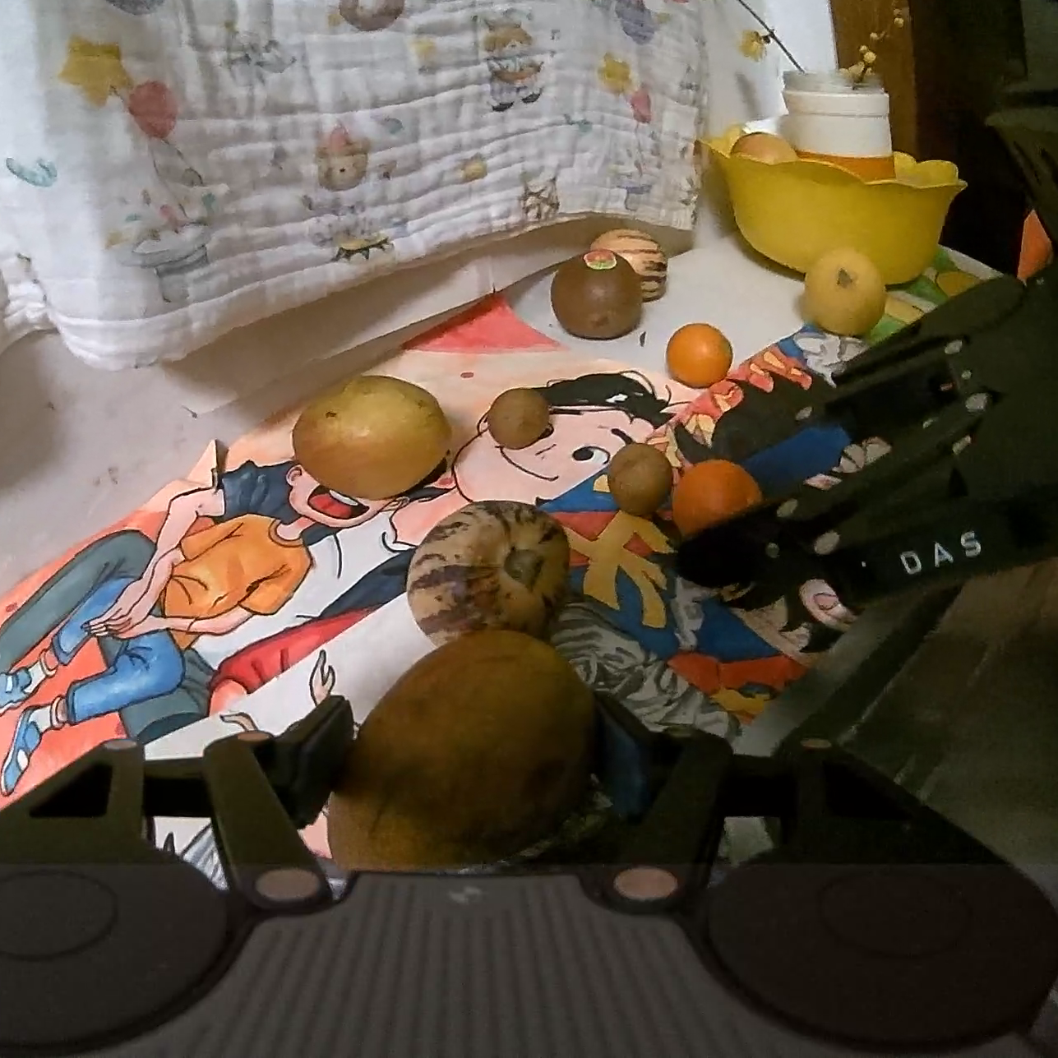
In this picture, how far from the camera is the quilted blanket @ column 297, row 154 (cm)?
22.2 centimeters
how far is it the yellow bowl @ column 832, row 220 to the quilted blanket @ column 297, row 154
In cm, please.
33.4 centimeters
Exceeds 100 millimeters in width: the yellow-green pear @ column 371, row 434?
no
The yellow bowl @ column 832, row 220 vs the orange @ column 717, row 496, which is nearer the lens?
the orange
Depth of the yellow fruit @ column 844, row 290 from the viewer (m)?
0.274 meters
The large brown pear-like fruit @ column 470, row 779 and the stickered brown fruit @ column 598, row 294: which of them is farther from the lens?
the stickered brown fruit
